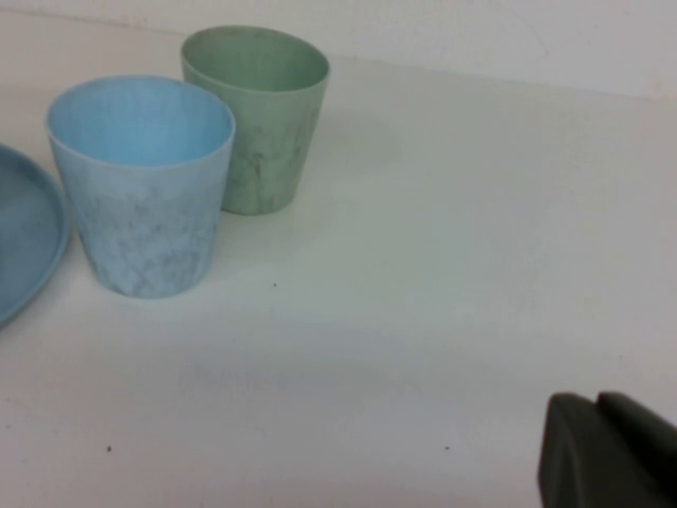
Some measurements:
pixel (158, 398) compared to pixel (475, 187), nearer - Pixel (158, 398)
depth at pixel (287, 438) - 272 mm
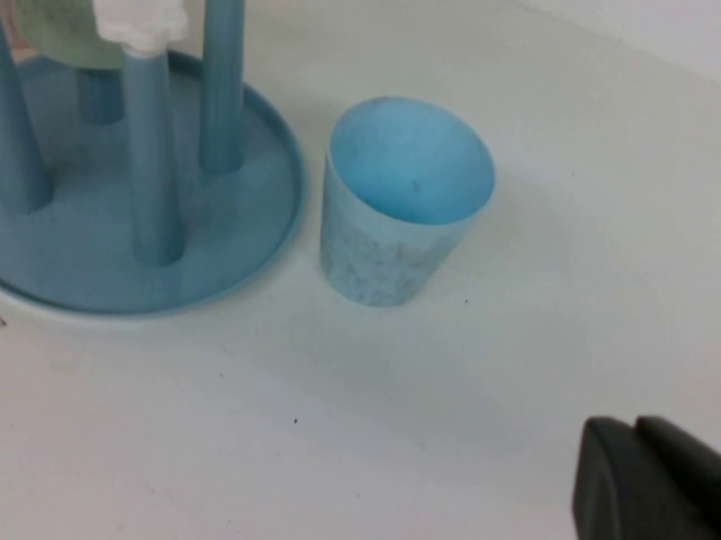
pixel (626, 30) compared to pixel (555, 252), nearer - Pixel (555, 252)
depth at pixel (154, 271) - 342 mm
